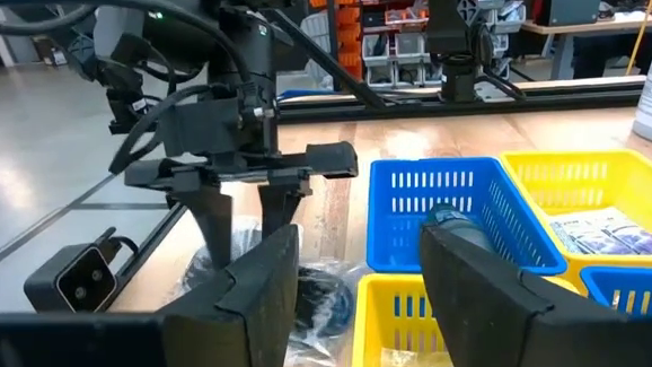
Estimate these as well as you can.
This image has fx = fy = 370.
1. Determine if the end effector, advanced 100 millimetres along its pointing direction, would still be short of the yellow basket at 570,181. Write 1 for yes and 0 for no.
1
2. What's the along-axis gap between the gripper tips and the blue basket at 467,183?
Around 22.0 centimetres
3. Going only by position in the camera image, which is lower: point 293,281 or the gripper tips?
Point 293,281
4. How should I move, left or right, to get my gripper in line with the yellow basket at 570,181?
Right
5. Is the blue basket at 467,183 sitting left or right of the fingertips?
Right
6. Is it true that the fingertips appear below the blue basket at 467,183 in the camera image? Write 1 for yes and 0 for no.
1
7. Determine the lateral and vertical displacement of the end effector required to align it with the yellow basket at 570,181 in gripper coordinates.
21.5 centimetres to the right, 6.5 centimetres down
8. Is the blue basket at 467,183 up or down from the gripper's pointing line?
Down
